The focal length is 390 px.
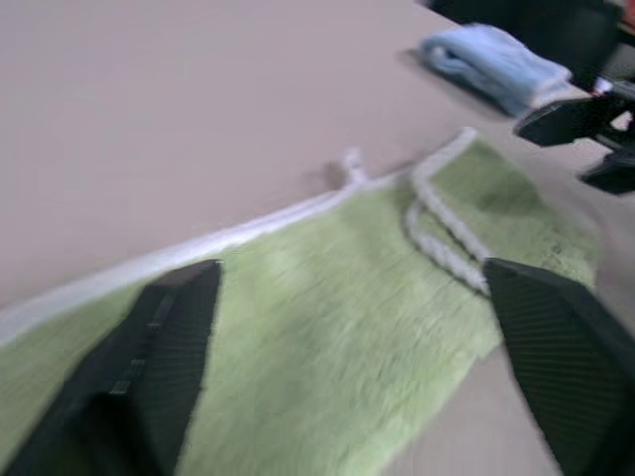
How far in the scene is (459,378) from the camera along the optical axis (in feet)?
0.57

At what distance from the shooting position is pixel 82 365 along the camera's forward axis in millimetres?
63

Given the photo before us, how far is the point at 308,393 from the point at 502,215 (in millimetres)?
191

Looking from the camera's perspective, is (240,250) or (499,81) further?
(499,81)

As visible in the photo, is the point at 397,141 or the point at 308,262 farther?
the point at 397,141

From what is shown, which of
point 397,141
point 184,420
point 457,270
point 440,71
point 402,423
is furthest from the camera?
point 440,71

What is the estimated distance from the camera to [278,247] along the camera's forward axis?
0.645 ft

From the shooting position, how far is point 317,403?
0.15 m

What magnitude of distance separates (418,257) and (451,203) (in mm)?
63

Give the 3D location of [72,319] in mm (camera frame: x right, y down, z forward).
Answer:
(-94, 31, 148)

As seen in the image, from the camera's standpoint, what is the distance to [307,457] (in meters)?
0.14

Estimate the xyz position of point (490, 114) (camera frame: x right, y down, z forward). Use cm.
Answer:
(18.1, -13.2, 40.7)

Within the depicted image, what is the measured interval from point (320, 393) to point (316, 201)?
0.359 feet

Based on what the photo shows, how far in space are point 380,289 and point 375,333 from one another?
0.084ft

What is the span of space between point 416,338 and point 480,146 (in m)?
0.21

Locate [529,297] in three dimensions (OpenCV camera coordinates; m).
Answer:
(0.044, 0.012, 0.082)

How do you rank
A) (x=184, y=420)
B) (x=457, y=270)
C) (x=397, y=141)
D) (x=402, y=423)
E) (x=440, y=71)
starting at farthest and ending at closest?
(x=440, y=71)
(x=397, y=141)
(x=457, y=270)
(x=402, y=423)
(x=184, y=420)

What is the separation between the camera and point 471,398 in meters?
0.17

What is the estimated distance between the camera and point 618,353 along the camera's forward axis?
0.198 feet

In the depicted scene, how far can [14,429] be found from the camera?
0.12m

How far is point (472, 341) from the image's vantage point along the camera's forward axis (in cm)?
19.0

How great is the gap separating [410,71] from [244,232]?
13.15 inches
